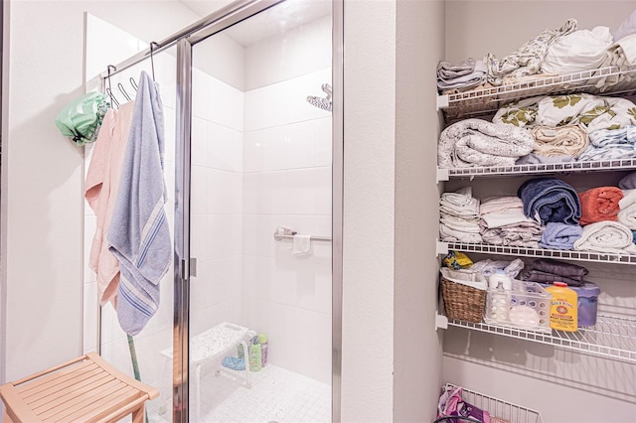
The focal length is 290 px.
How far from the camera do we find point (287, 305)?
1135 millimetres

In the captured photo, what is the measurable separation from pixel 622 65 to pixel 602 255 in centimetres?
62

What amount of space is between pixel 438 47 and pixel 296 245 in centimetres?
107

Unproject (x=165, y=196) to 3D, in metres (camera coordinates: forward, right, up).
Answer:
(0.96, -0.51, 0.05)

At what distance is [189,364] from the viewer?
45.1 inches

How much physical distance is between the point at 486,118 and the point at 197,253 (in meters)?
1.41

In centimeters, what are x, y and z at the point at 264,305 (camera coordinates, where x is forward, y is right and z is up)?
(114, -21, -37)

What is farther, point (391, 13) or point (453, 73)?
point (453, 73)

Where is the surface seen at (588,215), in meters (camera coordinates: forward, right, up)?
(1.02, 0.96, -0.02)

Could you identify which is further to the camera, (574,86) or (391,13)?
(574,86)

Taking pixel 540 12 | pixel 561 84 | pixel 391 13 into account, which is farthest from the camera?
pixel 540 12

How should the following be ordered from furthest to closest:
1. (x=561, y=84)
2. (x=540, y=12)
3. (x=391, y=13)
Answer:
(x=540, y=12) → (x=561, y=84) → (x=391, y=13)

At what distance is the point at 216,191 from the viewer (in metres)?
1.18

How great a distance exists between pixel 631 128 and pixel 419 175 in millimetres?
694

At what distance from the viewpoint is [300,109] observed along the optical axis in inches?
42.3

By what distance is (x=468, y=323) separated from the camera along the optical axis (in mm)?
1113

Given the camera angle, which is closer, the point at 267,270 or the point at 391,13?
the point at 391,13

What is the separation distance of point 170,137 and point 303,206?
2.17ft

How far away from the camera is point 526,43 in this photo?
118 centimetres

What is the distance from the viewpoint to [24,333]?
1.07 m

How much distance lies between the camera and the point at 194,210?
45.6 inches

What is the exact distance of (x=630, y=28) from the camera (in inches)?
37.5

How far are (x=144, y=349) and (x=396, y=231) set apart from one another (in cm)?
130
